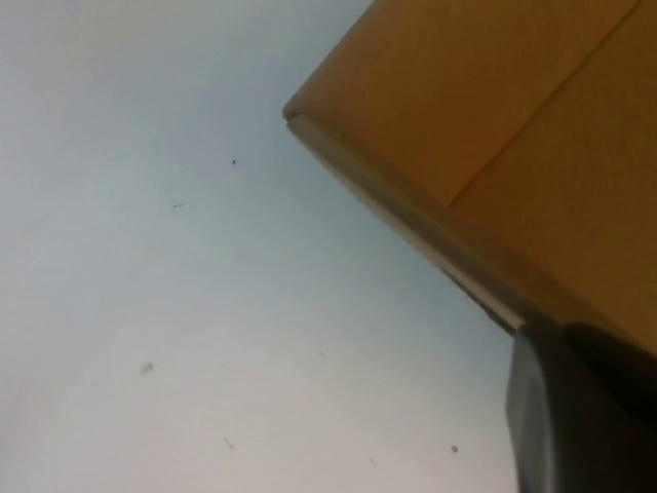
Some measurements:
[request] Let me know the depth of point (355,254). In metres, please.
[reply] 0.430 m
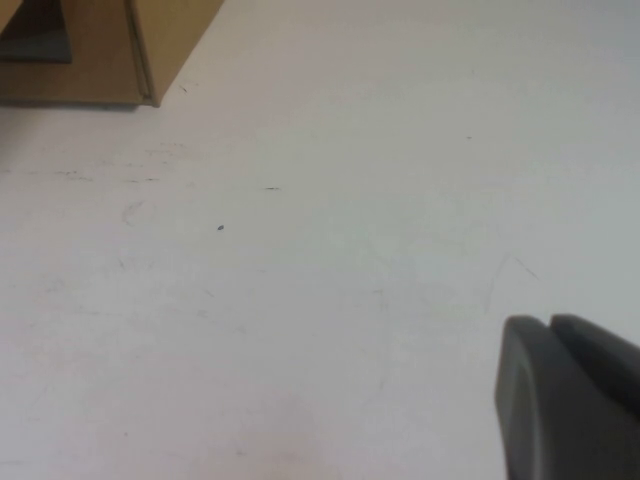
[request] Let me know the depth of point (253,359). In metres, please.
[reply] 0.305 m
